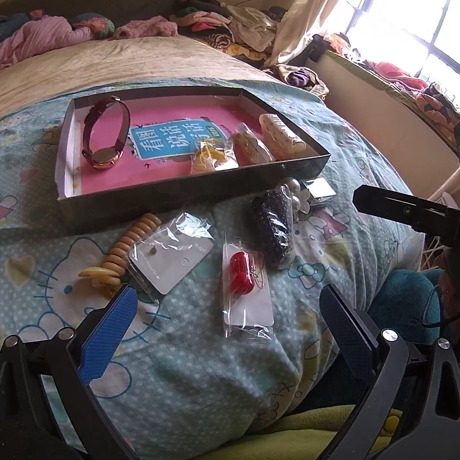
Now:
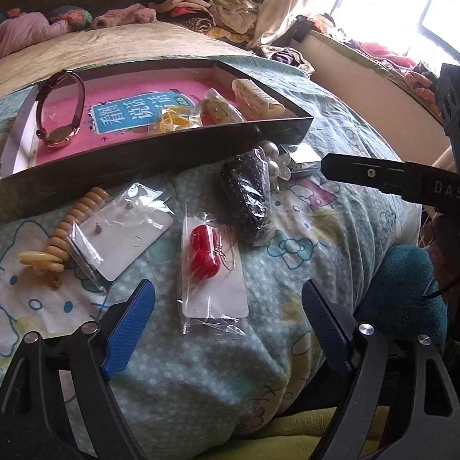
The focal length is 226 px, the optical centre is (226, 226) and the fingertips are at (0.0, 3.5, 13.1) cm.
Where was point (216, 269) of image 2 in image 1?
[252, 287]
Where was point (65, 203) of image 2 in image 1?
[118, 224]
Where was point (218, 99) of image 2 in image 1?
[248, 134]
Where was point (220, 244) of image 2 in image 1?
[254, 267]
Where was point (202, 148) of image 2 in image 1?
[237, 184]
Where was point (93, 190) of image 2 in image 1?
[146, 216]
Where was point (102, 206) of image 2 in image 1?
[155, 230]
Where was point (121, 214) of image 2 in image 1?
[173, 239]
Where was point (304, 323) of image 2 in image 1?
[315, 333]
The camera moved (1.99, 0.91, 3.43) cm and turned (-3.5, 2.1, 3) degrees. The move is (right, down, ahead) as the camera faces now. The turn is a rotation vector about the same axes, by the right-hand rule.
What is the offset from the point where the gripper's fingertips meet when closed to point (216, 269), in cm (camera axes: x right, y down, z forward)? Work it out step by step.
In image 1: (252, 287)
Lens distortion: small
With the camera's turn undone = (252, 287) rotated by (3.5, -2.1, -3) degrees = (246, 271)
Disparity in x = 246 - 216 = 30 px
Pixels from centre = 246 - 226 = 20 px
Depth = (focal length * move right - pixels from centre * move ahead) / disparity = (226 * 1.99 - 20 * 3.43) / 30 = (449.74 - 68.6) / 30 = 381.14 / 30 = 12.7 cm
Right of the camera = (x - centre x) * depth / focal length = (216 - 226) * 12.7 / 226 = -0.6 cm
Down from the camera = (y - centre y) * depth / focal length = (269 - 226) * 12.7 / 226 = 2.4 cm
From the fingertips = (right, down, depth) - fingertips = (-0.6, 2.4, 12.7) - (0.0, 3.5, 13.1) = (-0.6, -1.1, -0.4) cm
Between the fingers? maybe
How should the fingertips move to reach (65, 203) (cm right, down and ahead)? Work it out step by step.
In image 1: (118, 224)
Lens distortion: too large to triangulate
Depth by eye ~ 12.6 cm
Right of the camera ~ -11.1 cm
Down from the camera ~ -1.6 cm
From the fingertips = (right, down, depth) - fingertips = (-11.1, -1.6, 12.6) - (0.0, 3.5, 13.1) = (-11.1, -5.1, -0.5) cm
Between the fingers? no
